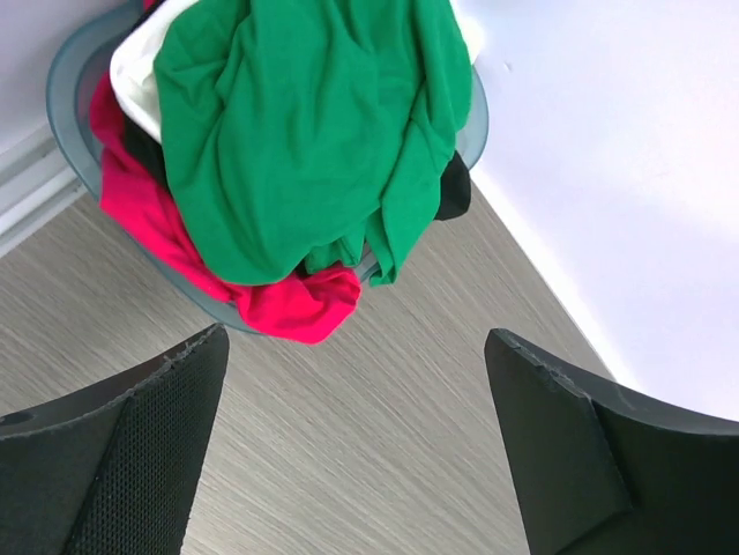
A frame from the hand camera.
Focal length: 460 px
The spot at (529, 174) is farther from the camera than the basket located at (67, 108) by 24.9 centimeters.
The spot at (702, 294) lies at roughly 51.7 centimeters from the camera.
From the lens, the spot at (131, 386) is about 9.3 centimeters away.
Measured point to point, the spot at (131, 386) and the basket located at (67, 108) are 27.4 centimeters apart.
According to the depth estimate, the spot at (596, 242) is 55.1 centimeters from the camera.
